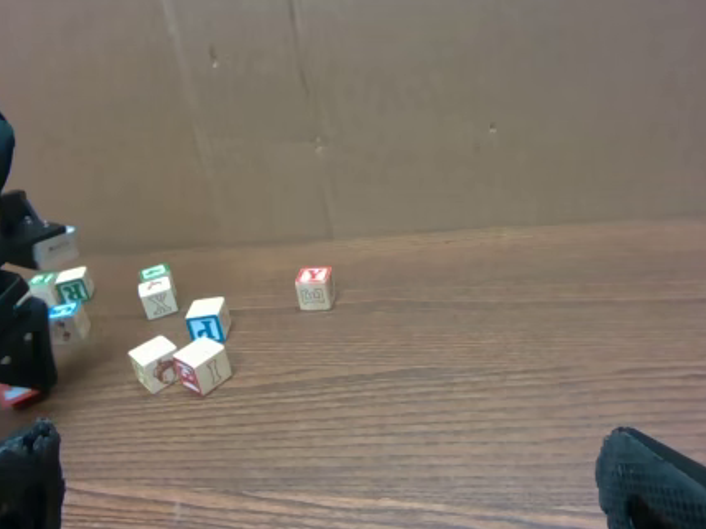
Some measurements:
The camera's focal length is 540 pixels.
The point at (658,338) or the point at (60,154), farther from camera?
The point at (60,154).
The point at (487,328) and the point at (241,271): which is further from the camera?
The point at (241,271).
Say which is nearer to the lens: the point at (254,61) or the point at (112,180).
The point at (254,61).
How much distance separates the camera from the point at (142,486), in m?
0.342 m.
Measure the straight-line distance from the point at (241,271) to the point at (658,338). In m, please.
0.419 m.
